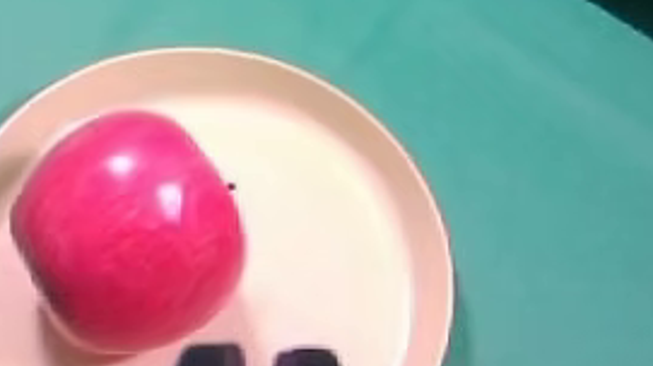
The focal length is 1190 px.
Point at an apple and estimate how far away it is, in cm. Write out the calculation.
Position in the image: (126, 225)
Edge pixels: (75, 130), (186, 333)
Size in the image = √((186 − 75)² + (333 − 130)²) = 231 px
Real size ≈ 7.3 cm
Depth = focal length × real size / size in the image = 1190 × 7.3 / 231 = 37.6 cm
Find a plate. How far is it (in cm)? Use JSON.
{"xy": [345, 275], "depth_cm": 44.7}
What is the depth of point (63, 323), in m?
0.379
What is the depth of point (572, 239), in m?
0.473
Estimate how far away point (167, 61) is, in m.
0.474
